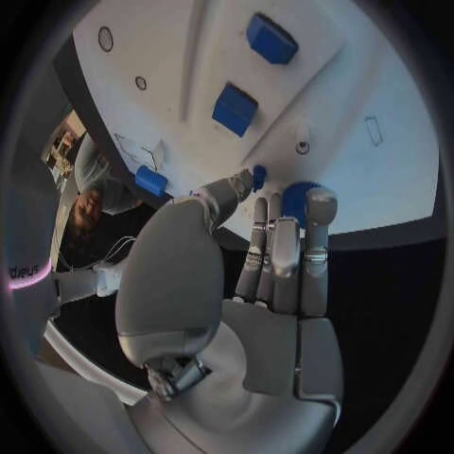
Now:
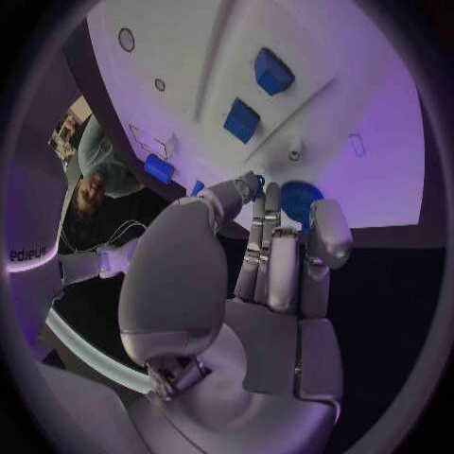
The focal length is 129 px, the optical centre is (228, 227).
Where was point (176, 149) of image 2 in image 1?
[166, 158]
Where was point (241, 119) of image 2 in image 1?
[235, 105]
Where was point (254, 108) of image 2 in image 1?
[250, 93]
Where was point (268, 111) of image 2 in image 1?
[267, 94]
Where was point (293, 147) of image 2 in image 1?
[300, 137]
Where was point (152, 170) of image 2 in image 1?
[144, 183]
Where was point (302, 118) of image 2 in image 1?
[309, 102]
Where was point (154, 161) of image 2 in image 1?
[145, 173]
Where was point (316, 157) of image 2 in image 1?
[326, 150]
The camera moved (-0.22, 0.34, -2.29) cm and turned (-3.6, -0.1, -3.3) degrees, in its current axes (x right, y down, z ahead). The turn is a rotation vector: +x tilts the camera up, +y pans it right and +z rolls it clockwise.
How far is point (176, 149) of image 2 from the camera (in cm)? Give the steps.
In image 1: (166, 158)
Lens distortion: too large to triangulate
Depth by eye ≈ 18.8 cm
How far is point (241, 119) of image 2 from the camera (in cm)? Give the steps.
In image 1: (235, 105)
Lens distortion: too large to triangulate
Depth by eye ≈ 7.8 cm
